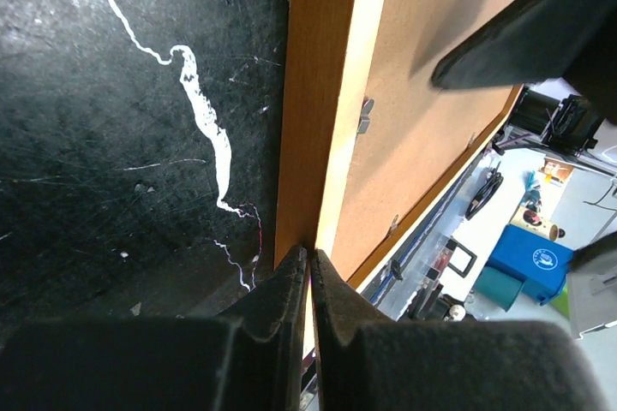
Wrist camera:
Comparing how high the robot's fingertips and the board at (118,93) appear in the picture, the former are lower.
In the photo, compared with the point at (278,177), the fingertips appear lower.
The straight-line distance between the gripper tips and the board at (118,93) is 9.4 centimeters.
